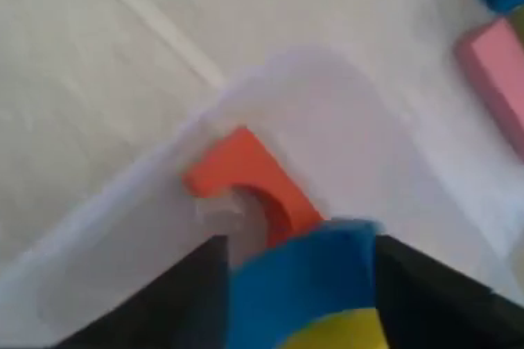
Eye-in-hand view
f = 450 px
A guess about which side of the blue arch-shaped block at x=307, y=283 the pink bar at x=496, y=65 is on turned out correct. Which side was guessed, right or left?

right

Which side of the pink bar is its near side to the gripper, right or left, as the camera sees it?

left

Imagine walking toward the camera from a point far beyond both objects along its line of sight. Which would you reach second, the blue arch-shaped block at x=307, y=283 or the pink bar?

the blue arch-shaped block

